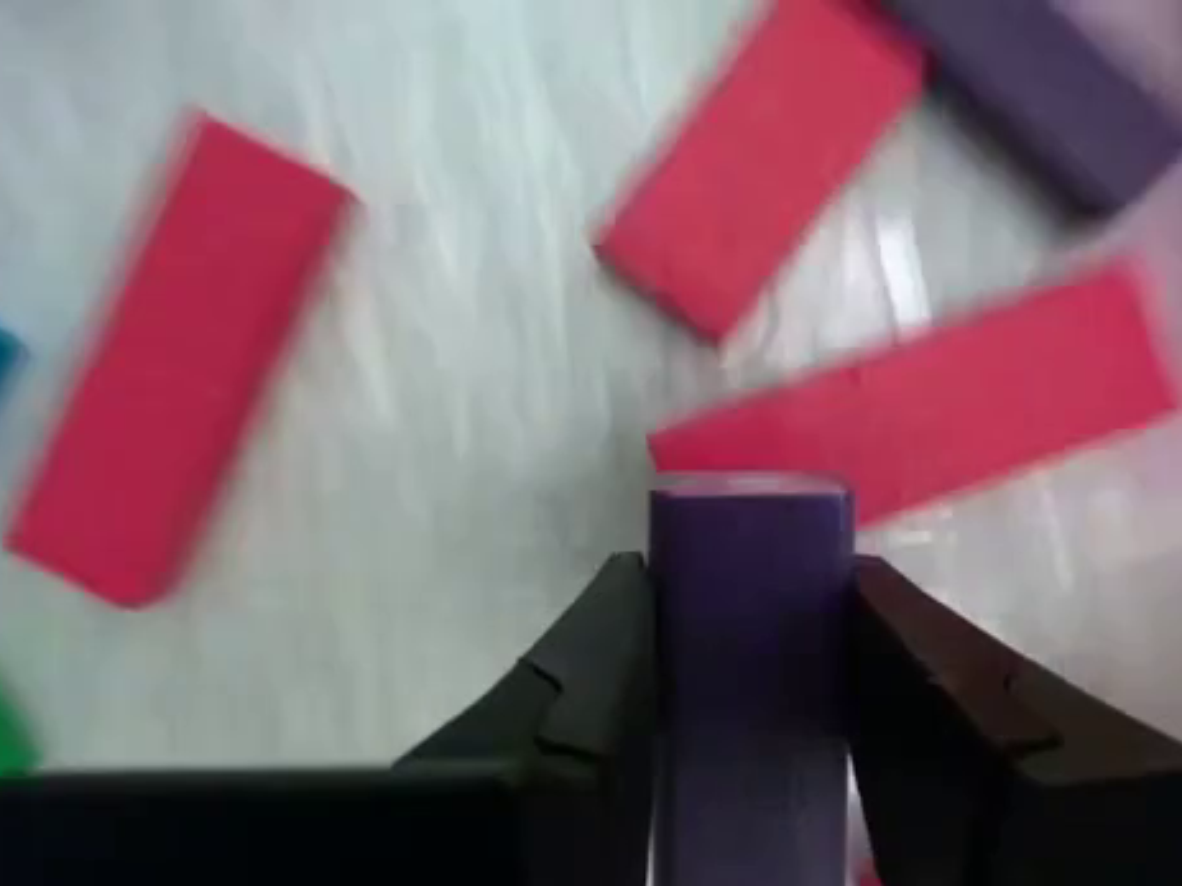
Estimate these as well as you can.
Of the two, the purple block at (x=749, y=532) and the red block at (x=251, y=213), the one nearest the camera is the purple block.
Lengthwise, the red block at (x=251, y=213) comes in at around 86mm.
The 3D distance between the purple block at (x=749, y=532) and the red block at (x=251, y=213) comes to 112mm.
